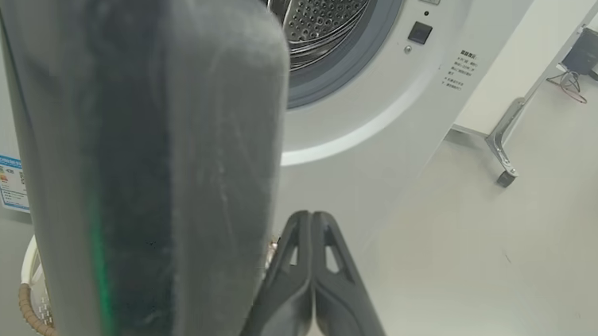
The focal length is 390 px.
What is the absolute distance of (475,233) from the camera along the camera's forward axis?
97.8 centimetres

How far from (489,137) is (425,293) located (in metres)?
0.726

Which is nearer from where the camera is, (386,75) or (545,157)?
(386,75)

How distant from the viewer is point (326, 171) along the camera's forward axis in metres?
0.541

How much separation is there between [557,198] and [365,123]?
107.8cm

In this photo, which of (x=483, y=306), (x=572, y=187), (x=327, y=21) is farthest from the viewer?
(x=572, y=187)

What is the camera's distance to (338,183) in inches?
21.88

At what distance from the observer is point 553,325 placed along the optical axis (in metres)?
0.826

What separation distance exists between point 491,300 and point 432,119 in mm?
531

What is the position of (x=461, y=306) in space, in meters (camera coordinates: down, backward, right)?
(0.273, -0.784, 0.322)

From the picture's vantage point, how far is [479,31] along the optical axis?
1.349 feet

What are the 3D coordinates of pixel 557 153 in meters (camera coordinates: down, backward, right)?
(-0.057, -1.563, 1.046)

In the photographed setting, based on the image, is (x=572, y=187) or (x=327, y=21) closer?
(x=327, y=21)

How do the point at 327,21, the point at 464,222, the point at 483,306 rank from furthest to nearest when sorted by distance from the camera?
the point at 464,222
the point at 483,306
the point at 327,21

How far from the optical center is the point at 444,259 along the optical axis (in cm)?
87.3

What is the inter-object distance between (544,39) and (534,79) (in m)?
0.128

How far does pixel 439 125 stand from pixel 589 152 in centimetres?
163.5

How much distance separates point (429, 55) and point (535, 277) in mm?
740

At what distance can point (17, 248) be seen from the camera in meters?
0.586

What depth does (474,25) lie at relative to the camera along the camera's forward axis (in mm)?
407

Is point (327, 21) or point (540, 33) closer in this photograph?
point (327, 21)

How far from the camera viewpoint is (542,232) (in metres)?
1.082

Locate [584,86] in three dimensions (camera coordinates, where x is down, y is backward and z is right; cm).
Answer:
(-57.9, -270.6, 202.8)
